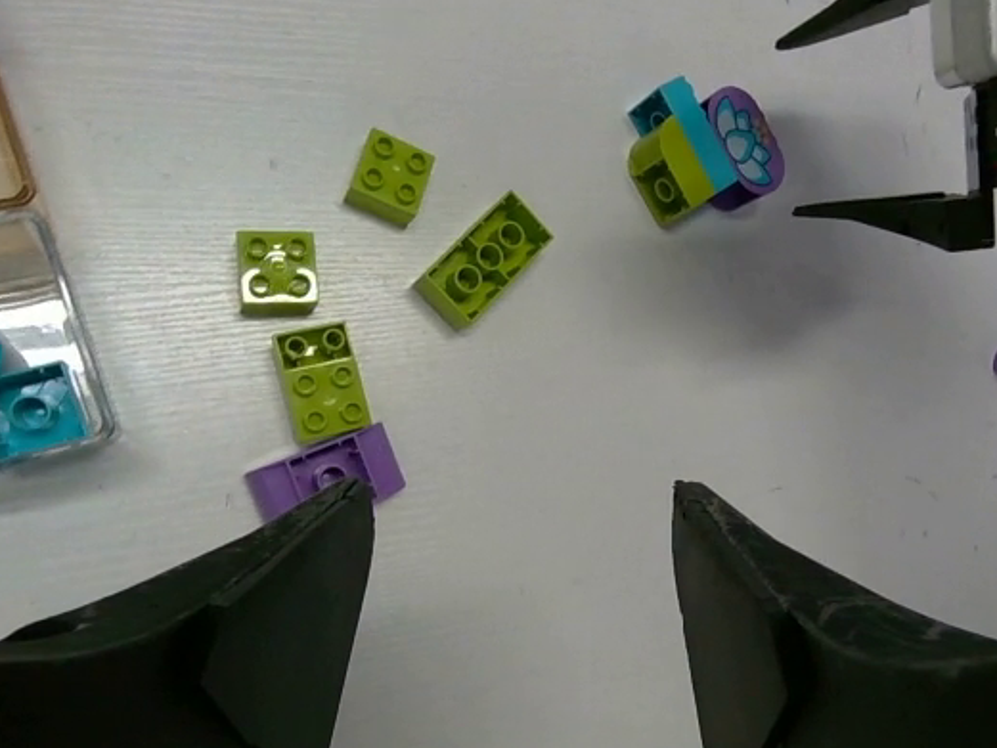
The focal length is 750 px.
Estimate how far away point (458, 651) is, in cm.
36.0
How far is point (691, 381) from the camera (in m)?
0.427
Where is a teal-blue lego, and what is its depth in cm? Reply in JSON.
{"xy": [27, 414], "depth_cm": 27.9}
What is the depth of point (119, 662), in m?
0.063
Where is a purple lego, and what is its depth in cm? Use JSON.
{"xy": [362, 454], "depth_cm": 32.5}
